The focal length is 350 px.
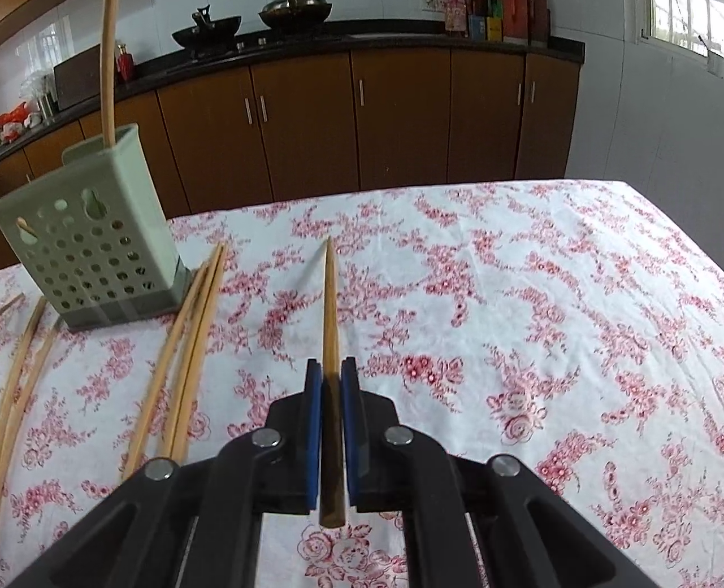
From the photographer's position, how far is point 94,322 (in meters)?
0.225

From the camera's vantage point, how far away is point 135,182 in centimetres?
17.9

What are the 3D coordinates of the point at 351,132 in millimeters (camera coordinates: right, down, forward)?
(-32, -623, 1241)

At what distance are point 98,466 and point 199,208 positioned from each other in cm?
135.6

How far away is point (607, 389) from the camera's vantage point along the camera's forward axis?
17.8 centimetres

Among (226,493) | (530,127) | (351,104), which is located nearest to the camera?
(226,493)

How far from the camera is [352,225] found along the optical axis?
0.320 meters

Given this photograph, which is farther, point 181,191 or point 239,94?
point 181,191

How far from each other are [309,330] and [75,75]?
6.566ft

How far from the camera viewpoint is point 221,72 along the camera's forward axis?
0.969m

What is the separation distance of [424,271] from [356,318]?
70 mm

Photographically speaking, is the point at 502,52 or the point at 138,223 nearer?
the point at 138,223

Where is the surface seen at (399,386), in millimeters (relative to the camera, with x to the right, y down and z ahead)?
(22, 53, 194)

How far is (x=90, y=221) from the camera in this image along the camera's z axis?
6.70 inches

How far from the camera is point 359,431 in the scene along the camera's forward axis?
7.7 cm

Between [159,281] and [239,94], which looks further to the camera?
[239,94]

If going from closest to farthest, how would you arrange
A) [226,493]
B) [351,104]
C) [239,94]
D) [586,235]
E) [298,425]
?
[226,493], [298,425], [586,235], [239,94], [351,104]

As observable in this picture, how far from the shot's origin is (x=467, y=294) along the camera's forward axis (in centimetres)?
25.0

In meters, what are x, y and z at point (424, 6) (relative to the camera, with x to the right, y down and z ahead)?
(0.367, -1.472, 1.316)

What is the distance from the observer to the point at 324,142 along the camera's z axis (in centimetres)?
124.6

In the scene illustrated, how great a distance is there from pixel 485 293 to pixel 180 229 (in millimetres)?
301

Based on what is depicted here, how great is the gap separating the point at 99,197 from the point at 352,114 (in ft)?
3.961

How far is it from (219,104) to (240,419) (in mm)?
1237
